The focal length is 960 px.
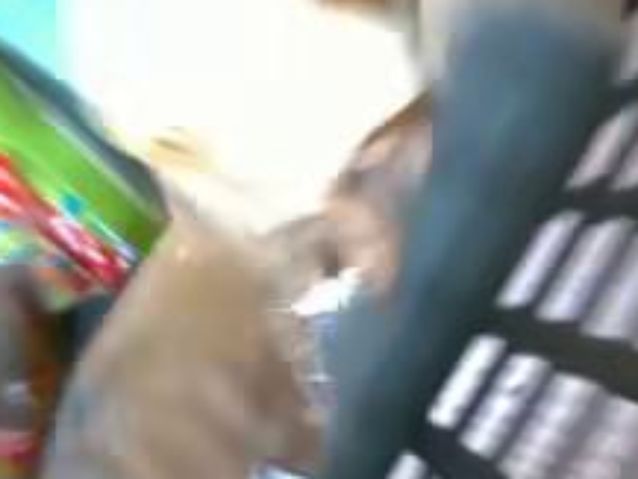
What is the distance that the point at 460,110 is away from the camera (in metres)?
0.284

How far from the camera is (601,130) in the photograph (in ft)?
0.895

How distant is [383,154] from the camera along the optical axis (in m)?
0.277

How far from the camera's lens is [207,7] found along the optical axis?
0.266 m

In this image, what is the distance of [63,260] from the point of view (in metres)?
0.227

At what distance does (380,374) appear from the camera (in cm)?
27.5

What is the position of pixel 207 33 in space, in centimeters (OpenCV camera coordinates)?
(-3.1, -5.6, 26.5)

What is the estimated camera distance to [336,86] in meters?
0.272

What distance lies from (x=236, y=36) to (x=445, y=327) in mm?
100

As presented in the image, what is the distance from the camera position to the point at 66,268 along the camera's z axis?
22.8cm

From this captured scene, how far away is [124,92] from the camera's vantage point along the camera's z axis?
26.0 centimetres

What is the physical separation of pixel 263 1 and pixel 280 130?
3.6 cm

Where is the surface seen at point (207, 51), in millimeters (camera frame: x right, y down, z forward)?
(-31, -51, 265)

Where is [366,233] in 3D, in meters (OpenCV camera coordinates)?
(0.013, -0.001, 0.275)
